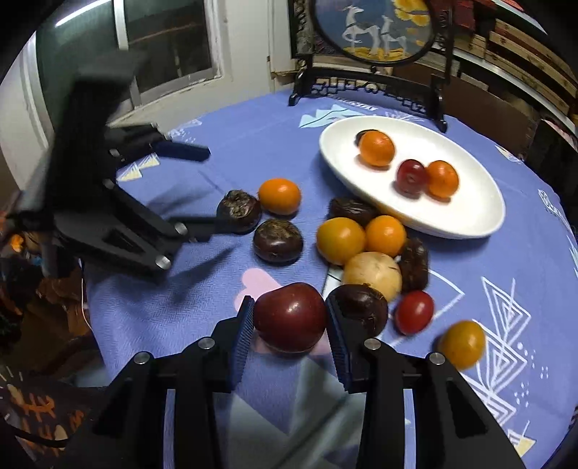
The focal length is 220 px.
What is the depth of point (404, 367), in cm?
6.4
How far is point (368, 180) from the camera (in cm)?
23.7
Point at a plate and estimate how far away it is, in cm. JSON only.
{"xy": [474, 212], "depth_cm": 20.3}
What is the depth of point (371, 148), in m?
0.231
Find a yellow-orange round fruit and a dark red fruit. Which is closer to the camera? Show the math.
Yellow-orange round fruit: pixel (340, 236), depth ≈ 15.9 cm
Dark red fruit: pixel (414, 311), depth ≈ 12.5 cm
Compare the depths: 12.5 < 15.9
Closer: dark red fruit
